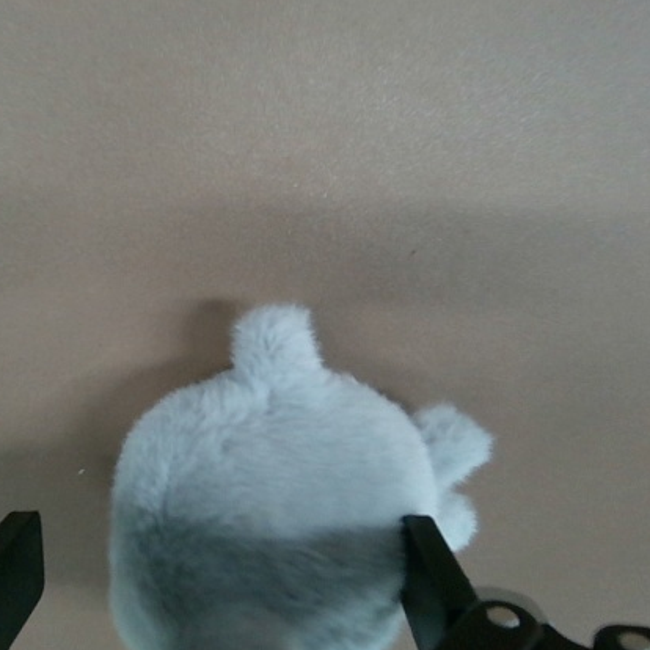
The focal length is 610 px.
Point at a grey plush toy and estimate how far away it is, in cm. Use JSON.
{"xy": [278, 525], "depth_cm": 14.2}
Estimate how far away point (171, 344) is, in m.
0.177
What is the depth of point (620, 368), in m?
0.212
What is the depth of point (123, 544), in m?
0.143
